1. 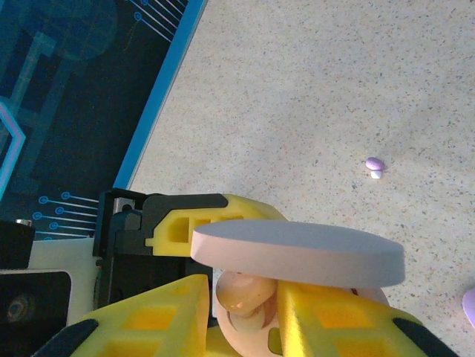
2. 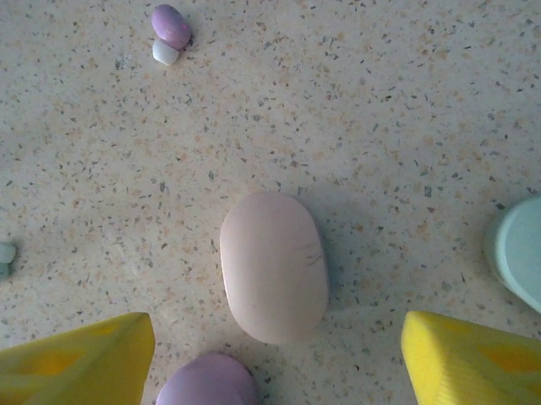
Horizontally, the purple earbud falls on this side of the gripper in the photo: left
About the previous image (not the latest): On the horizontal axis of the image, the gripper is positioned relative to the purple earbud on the left.
